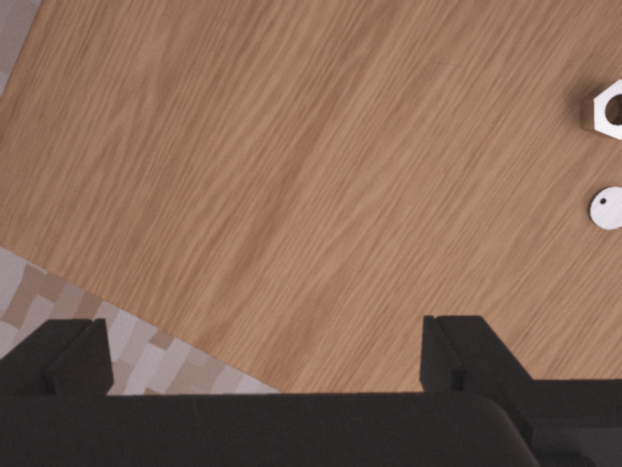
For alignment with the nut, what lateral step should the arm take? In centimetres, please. 15.7cm to the right
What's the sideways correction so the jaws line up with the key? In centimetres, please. 17.7cm to the right
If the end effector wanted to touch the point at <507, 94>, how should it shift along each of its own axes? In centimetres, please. 11.7cm to the right; 6.0cm up; 15.6cm forward
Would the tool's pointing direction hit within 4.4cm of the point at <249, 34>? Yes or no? No
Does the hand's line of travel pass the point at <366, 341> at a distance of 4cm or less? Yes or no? No
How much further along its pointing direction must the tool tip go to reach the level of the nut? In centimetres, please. ~14.2cm
